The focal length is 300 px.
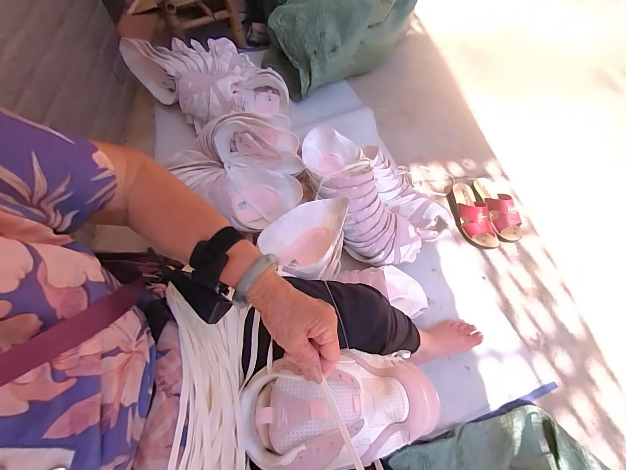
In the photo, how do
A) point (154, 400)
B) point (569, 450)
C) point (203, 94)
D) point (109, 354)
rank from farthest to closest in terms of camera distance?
point (203, 94) → point (569, 450) → point (154, 400) → point (109, 354)

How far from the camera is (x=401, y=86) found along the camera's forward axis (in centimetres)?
124.0

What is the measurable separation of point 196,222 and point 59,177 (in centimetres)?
11.4

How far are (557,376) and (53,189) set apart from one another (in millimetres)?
1016

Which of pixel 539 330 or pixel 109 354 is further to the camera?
pixel 539 330

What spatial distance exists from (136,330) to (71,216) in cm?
11.1

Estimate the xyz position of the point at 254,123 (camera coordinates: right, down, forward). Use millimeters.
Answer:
(-147, -283, 764)

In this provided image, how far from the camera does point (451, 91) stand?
118.1 cm

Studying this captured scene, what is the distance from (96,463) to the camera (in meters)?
0.193

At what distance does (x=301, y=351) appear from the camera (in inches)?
11.52

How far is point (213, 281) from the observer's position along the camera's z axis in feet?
1.057

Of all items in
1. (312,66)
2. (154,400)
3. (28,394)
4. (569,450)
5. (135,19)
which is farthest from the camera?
(135,19)

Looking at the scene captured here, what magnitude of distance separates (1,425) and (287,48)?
1.264 m

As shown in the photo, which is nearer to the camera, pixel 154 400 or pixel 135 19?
pixel 154 400

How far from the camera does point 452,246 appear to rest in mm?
896

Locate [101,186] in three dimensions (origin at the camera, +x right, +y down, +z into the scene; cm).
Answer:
(-18.9, -4.3, 27.0)

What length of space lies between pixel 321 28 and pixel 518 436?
1275 millimetres

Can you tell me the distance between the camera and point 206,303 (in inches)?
12.89

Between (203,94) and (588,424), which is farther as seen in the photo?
(203,94)

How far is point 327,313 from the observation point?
0.991 feet

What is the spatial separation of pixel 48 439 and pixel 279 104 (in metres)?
1.082

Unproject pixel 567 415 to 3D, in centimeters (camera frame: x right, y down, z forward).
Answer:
(59.2, 41.8, 70.1)

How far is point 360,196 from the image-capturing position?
706mm
